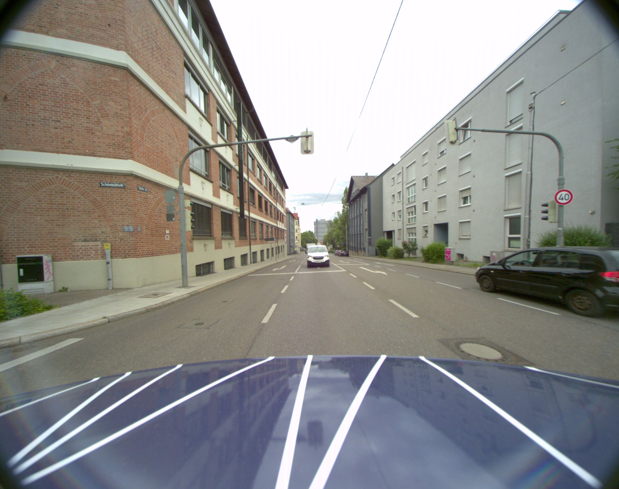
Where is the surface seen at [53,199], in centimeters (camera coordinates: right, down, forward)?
(-828, -151, 699)

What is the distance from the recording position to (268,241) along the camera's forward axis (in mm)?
32692

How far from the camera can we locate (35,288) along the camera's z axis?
6.63 m

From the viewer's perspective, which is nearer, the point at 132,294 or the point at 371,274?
the point at 132,294

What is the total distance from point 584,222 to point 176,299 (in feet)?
59.1

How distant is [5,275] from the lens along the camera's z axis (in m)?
6.65

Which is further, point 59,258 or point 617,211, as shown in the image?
point 617,211

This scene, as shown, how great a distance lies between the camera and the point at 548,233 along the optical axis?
12.0 meters

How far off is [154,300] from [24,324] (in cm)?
250

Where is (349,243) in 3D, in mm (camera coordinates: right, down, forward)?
(12278, -1209, 68439)

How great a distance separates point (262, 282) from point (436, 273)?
34.9 feet

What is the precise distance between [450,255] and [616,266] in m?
11.9

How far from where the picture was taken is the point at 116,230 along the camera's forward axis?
7.62 m

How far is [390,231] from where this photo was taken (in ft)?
129

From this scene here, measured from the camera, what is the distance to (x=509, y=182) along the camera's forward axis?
14.4m

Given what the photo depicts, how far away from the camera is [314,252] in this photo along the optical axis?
784 inches

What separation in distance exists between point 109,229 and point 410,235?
30.3m

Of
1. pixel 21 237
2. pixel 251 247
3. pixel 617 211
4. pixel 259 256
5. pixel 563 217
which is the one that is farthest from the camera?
pixel 259 256

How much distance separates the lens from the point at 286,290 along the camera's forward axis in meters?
8.52

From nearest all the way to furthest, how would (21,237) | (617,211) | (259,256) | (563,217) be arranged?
(21,237) < (617,211) < (563,217) < (259,256)

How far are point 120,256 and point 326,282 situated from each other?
7.96 m

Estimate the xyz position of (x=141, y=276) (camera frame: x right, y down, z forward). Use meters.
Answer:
(-6.32, 1.09, 8.15)

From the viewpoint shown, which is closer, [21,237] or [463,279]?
[21,237]
